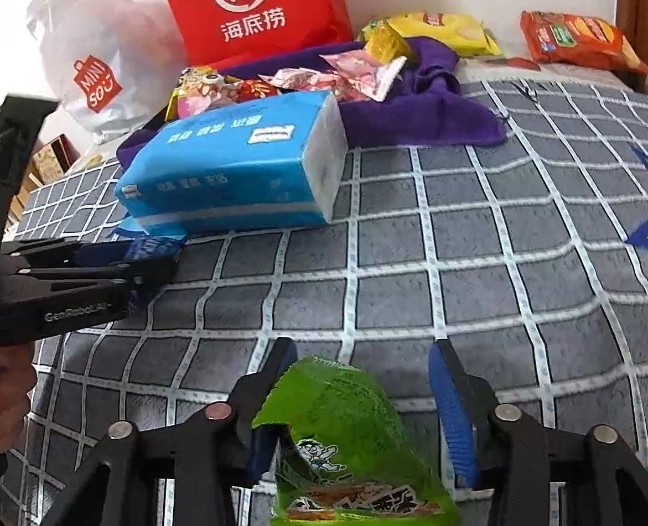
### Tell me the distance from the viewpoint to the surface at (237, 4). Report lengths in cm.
34.3 cm

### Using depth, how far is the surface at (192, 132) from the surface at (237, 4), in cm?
27.8 cm

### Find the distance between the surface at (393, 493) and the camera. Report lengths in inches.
3.2 in

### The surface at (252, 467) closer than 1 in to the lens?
no

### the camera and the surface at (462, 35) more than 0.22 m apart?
yes

